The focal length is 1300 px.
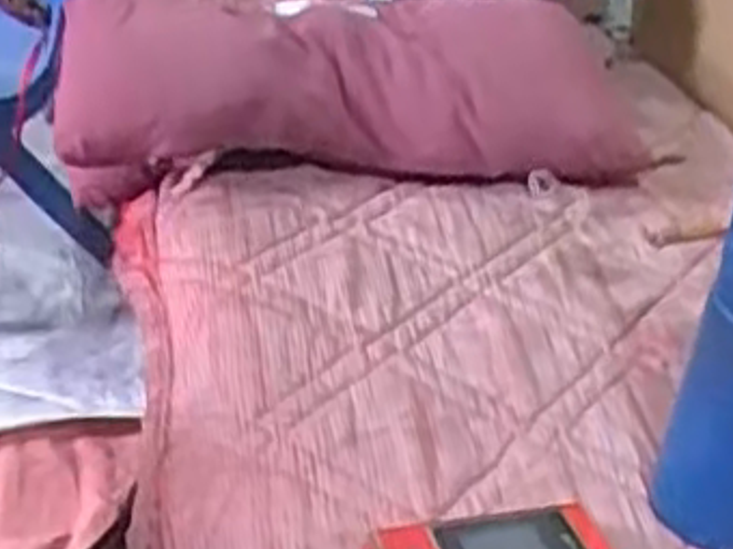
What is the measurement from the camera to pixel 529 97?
35.96 inches

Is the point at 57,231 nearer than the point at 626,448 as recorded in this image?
No

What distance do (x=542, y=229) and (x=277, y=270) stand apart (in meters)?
0.186

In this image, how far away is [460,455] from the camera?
612 millimetres

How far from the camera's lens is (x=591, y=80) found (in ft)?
3.235

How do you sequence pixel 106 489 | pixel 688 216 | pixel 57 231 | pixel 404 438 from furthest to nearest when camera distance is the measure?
1. pixel 57 231
2. pixel 106 489
3. pixel 688 216
4. pixel 404 438

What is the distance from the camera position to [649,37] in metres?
1.138

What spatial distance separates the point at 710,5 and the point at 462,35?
0.302 metres

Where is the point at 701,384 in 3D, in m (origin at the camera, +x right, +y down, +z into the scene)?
(0.148, 0.049, 0.570)

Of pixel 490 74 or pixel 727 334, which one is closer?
pixel 727 334

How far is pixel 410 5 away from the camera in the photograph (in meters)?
0.925

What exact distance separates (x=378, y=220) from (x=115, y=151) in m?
0.168

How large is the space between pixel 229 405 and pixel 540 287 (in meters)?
0.224

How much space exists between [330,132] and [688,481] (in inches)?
13.28

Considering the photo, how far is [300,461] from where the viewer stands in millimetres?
599

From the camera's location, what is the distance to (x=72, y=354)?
1.380 m

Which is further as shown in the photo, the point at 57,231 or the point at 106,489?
the point at 57,231

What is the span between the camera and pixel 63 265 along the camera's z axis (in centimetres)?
151.3

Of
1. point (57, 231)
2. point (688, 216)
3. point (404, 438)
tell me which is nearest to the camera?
point (404, 438)

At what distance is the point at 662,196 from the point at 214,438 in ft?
1.338

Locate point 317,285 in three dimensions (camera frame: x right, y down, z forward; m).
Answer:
(-0.027, 0.006, 0.729)

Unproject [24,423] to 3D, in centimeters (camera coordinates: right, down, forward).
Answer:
(-33.6, 14.6, 128.1)

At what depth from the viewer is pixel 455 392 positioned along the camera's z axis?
0.661 meters
